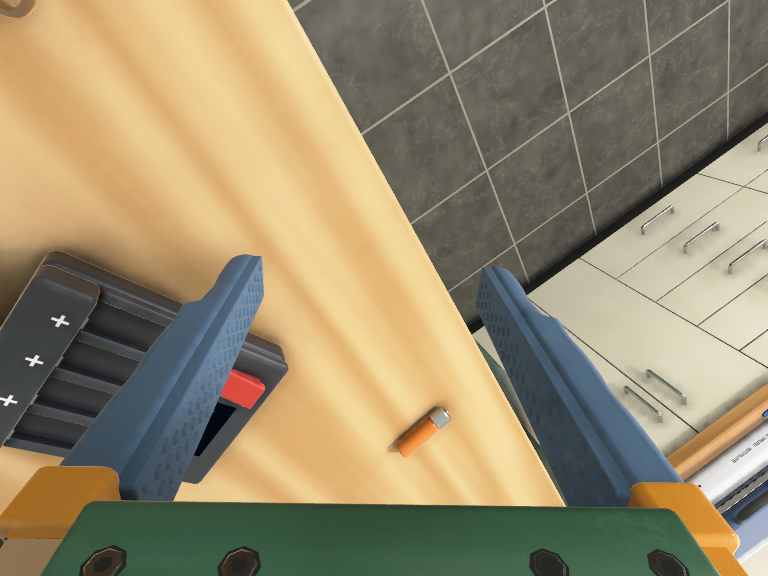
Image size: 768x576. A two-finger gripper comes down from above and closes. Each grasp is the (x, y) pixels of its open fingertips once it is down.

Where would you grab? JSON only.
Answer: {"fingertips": [[403, 417], [439, 433]]}

